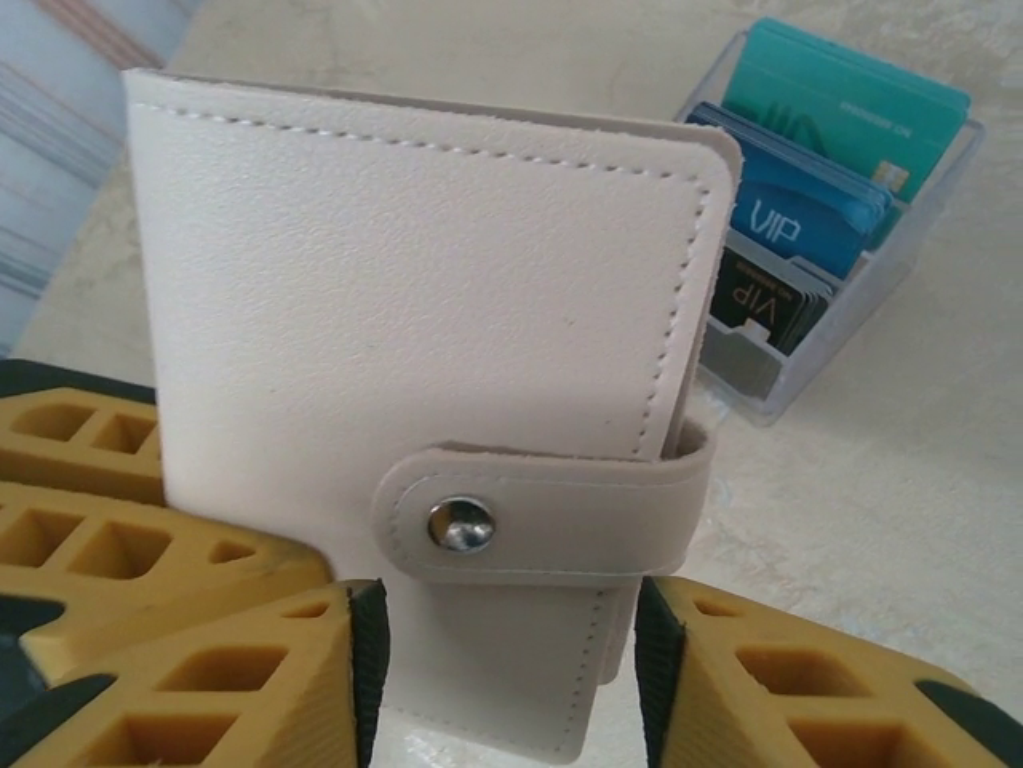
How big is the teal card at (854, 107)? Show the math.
Real size ~ 8.5 cm
Opposite edges: (743, 51), (943, 152)
Size in pixels = sqrt((943 - 743)**2 + (152 - 51)**2) = 224 px
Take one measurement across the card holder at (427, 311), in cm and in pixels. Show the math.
Real size ~ 7.9 cm
Opposite edges: (158, 398), (710, 452)
Size in pixels = sqrt((710 - 158)**2 + (452 - 398)**2) = 555 px
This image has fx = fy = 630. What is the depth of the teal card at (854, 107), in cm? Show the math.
Distance from the camera = focal length * real size / size in pixels = 630 * 8.5 / 224 = 23.9 cm
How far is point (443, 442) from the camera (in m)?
0.09
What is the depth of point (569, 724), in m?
0.10
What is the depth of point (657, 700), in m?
0.09
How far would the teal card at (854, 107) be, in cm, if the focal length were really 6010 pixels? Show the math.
Distance from the camera = focal length * real size / size in pixels = 6010 * 8.5 / 224 = 228.1 cm
